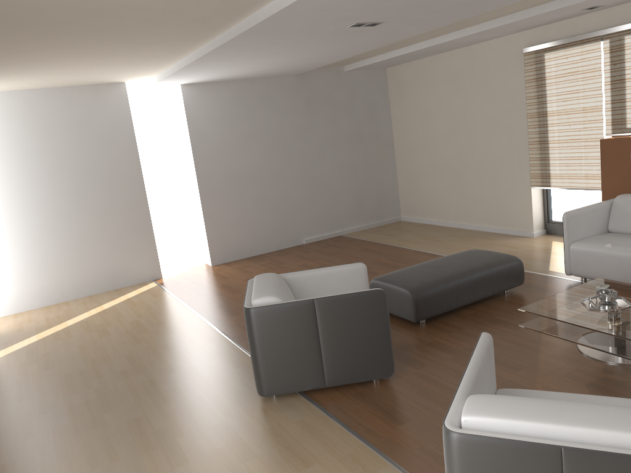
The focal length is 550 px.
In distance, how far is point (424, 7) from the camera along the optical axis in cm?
426

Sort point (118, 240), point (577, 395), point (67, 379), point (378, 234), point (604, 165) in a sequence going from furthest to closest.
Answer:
1. point (378, 234)
2. point (118, 240)
3. point (604, 165)
4. point (67, 379)
5. point (577, 395)

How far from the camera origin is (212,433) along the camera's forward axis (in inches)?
129

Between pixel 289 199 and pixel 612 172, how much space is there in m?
4.30

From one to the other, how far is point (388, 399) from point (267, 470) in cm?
93

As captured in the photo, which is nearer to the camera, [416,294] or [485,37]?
[416,294]

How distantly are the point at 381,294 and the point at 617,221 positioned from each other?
9.91 feet

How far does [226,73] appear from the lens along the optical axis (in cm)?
675

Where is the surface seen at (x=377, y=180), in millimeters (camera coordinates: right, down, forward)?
(1016, -915, 8966)

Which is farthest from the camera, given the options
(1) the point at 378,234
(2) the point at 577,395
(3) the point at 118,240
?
(1) the point at 378,234

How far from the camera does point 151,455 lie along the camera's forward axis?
313cm

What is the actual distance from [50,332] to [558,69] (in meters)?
6.22

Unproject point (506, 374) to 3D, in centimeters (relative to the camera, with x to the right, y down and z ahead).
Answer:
(123, 89, 352)

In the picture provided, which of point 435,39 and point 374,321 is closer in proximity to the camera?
point 374,321

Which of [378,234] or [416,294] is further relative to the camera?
[378,234]

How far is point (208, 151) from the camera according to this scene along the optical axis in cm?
754

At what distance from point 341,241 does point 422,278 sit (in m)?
3.68

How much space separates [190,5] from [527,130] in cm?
465

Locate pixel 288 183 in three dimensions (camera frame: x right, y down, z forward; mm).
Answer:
(-411, -798, 8185)

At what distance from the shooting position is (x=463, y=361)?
149 inches

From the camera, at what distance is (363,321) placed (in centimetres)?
348

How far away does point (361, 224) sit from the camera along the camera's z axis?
8904 millimetres

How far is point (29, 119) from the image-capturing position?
6.45 meters
